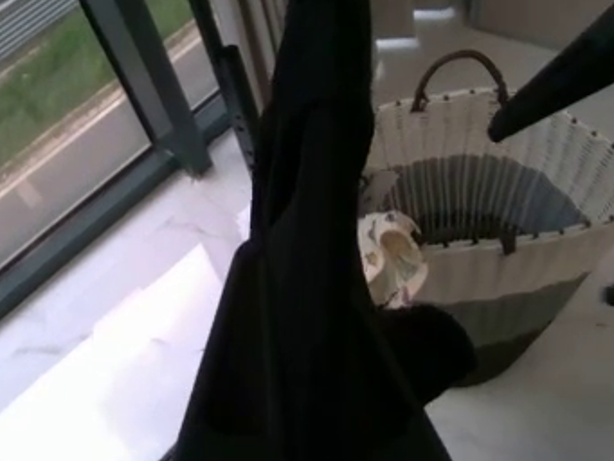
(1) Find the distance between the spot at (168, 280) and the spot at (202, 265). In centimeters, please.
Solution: 8.7 cm
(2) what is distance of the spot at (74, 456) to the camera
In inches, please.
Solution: 43.6 in
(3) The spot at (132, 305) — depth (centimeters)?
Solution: 131.0 cm
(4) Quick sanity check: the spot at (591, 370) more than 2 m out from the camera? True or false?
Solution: False
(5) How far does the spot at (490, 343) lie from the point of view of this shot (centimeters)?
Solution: 101.6 cm
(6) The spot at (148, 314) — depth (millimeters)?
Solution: 1295 mm
